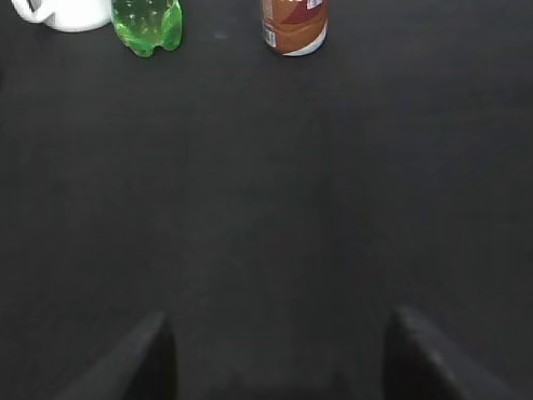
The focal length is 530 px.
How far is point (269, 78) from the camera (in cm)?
43.4
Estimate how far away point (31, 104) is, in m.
0.443
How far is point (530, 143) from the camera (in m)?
0.366
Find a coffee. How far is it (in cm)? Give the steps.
Position in the image: (292, 24)
Opposite edges: (262, 28), (327, 28)
Apparent size = 327 - 262 = 65 px
Real size: about 5.3 cm
Depth = focal length * real size / apparent size = 530 * 5.3 / 65 = 43.2 cm
